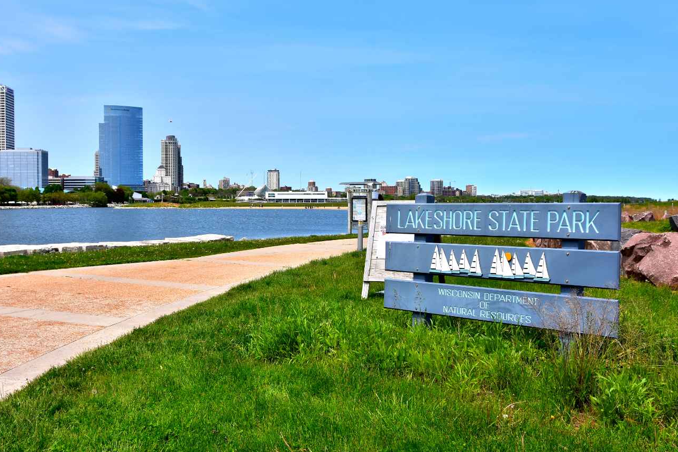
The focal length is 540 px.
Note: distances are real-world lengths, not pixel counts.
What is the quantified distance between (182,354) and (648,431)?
4.05m

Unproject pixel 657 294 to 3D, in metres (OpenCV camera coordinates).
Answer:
(5.33, 1.15, 9.22)

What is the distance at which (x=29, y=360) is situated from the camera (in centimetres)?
547

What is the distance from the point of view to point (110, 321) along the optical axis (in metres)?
7.28

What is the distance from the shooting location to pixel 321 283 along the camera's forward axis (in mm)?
9932

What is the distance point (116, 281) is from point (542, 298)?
848 cm

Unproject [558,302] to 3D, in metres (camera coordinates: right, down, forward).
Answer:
(2.11, 0.74, 5.29)

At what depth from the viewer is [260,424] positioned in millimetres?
3867

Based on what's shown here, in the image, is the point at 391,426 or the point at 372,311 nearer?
the point at 391,426

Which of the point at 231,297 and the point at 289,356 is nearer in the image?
the point at 289,356

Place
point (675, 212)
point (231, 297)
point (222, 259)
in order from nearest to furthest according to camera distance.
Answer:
point (231, 297)
point (222, 259)
point (675, 212)

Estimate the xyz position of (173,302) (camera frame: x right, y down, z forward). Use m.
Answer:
(-2.68, 1.24, 8.70)

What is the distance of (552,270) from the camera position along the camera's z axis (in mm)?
5361

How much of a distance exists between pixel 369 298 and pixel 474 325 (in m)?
2.54

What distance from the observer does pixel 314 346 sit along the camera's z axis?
5.49 m

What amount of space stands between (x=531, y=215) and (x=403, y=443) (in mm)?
2857

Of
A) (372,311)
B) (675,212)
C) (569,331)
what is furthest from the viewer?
(675,212)

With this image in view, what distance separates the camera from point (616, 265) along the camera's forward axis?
5.03 meters

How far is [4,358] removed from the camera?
5534 mm

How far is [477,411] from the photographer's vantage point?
3988mm

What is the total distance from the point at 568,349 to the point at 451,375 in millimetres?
1038

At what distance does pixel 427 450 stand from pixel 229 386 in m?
1.85

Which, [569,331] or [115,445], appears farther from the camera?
[569,331]
